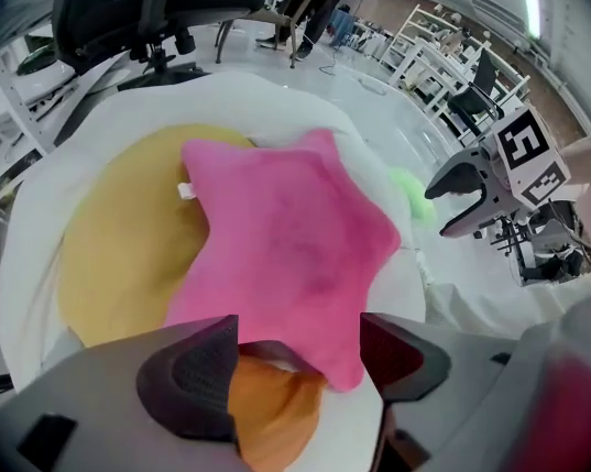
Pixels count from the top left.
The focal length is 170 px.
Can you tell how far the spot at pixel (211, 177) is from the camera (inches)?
6.3 in.
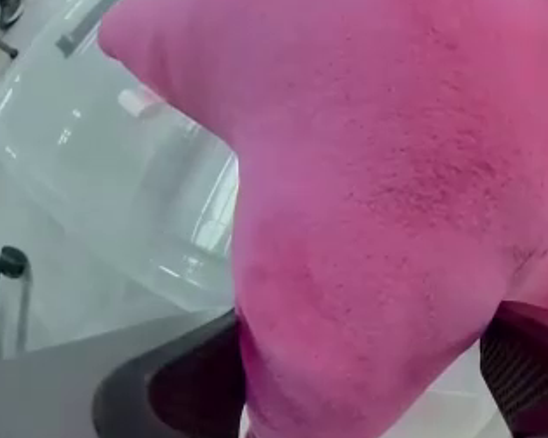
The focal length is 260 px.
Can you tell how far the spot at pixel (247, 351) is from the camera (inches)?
3.0 in.
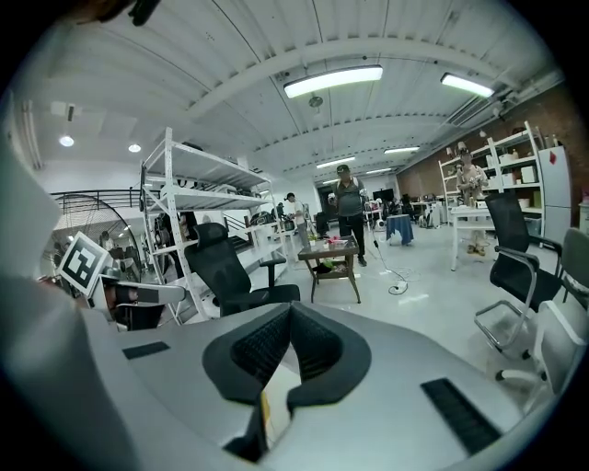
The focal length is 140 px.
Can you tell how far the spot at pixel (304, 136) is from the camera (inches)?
112.4 in.
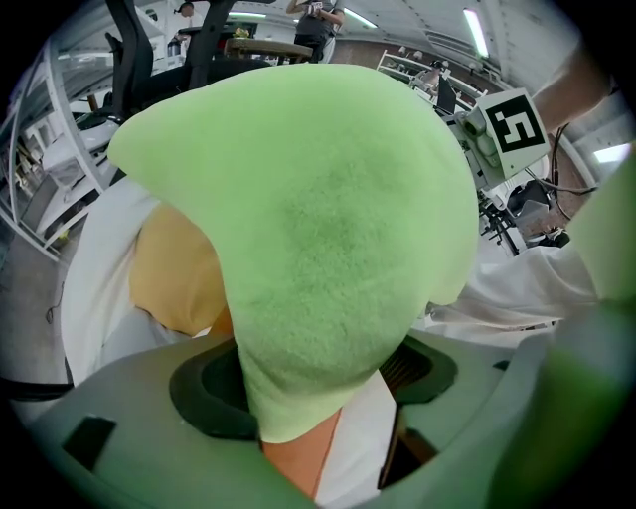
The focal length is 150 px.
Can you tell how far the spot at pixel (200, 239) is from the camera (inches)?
8.4 in.
